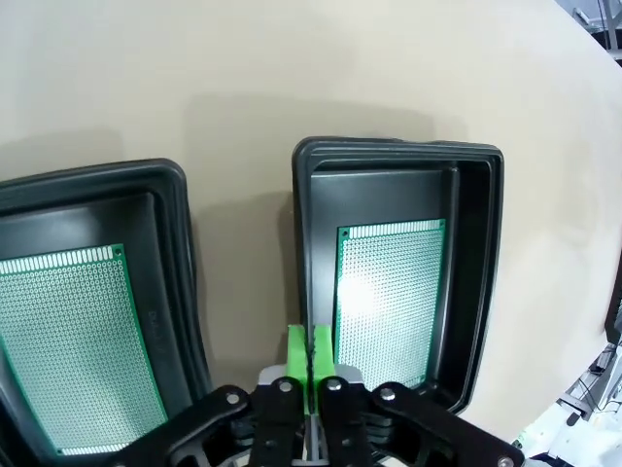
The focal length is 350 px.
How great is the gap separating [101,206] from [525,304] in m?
0.364

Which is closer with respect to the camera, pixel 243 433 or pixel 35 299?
pixel 243 433

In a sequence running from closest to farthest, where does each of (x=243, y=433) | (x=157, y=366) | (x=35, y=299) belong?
(x=243, y=433), (x=35, y=299), (x=157, y=366)

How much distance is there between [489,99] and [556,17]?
196mm

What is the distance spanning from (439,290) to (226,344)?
4.83 inches

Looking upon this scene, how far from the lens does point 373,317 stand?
17.8 cm

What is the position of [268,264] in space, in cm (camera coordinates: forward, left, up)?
(17.7, 2.1, -1.3)

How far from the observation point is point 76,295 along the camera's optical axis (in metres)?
0.133

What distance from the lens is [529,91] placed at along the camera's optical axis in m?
0.248

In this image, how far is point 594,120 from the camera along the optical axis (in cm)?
32.7

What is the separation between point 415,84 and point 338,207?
104 millimetres

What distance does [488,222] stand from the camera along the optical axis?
0.557 feet

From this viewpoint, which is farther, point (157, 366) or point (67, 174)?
point (157, 366)

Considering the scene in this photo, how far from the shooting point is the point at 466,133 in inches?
8.68

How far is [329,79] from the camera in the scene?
0.557 ft

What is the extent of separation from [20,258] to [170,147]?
0.088m

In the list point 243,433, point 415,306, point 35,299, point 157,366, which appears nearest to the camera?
point 243,433

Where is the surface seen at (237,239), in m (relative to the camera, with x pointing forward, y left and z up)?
(0.167, 0.035, -0.001)

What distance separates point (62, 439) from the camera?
0.139m

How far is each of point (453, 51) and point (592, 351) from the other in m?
0.671

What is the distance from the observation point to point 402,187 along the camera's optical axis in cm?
16.5

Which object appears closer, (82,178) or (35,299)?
(82,178)

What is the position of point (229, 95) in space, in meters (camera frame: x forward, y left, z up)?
(0.150, 0.038, 0.066)
